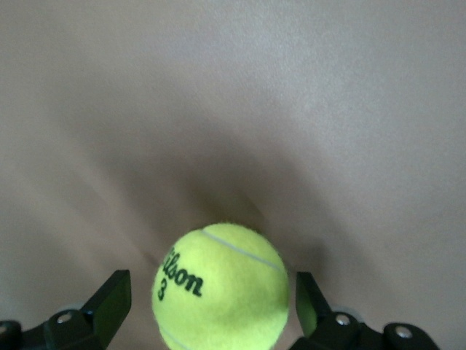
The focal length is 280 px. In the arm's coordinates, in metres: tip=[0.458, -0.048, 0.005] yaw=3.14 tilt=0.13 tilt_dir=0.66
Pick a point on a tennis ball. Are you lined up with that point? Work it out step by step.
Tennis ball: at (222, 288)
Going straight down, the gripper lands at: (216, 278)
Offset right in the image ~ 0.010 m
Offset up in the image ~ 0.020 m (as if seen from straight overhead; perspective puts the point's pixel below the landing spot)
Image right, in the arm's axes = (cos(yaw), sin(yaw)) = (cos(3.14), sin(3.14)) = (-1.000, 0.002)
Image up, in the arm's axes = (-sin(yaw), cos(yaw)) = (-0.002, -1.000)
Move = offset right * image right + offset up * image up = 0.010 * (-1.000, 0.002) + 0.020 * (-0.002, -1.000) = (-0.010, -0.020) m
Goal = tip + move = (0.458, -0.048) + (-0.010, -0.020) = (0.448, -0.068) m
Length of the move = sqrt((-0.010)**2 + (-0.020)**2) = 0.022 m
Lined up (within 0.02 m)? 0.022 >= 0.02, so no
